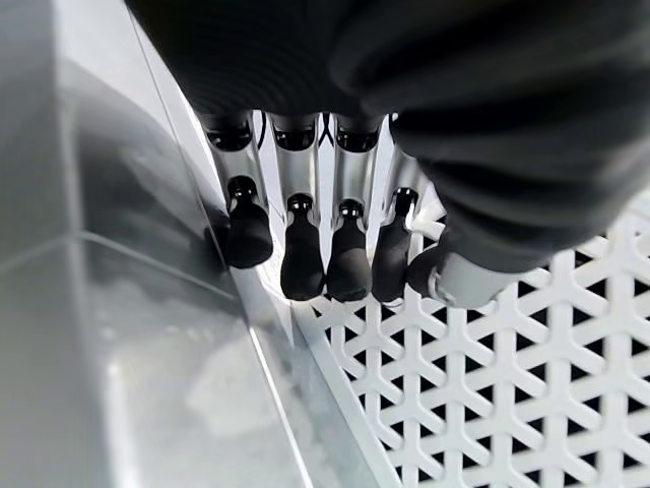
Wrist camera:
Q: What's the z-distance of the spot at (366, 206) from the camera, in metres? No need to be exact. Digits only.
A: 0.13
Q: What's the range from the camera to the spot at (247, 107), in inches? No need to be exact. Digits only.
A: 3
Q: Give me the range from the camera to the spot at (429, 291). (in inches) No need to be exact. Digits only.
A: 5
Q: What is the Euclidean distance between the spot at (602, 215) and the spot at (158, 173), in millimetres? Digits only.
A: 122
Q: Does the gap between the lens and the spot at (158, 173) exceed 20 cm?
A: no
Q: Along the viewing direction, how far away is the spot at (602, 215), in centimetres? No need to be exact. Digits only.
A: 6
